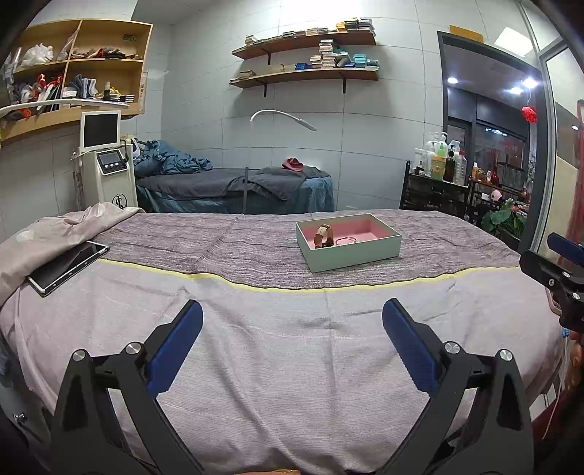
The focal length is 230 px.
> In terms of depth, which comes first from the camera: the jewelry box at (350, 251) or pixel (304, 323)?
It looks like pixel (304, 323) is nearer.
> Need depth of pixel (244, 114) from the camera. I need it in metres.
That's 1.790 m.
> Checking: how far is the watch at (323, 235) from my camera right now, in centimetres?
Looks like 45.9 cm.
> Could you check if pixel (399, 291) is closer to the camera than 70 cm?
yes
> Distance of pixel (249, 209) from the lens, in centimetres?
Its depth is about 113.4 cm.
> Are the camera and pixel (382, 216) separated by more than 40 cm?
yes
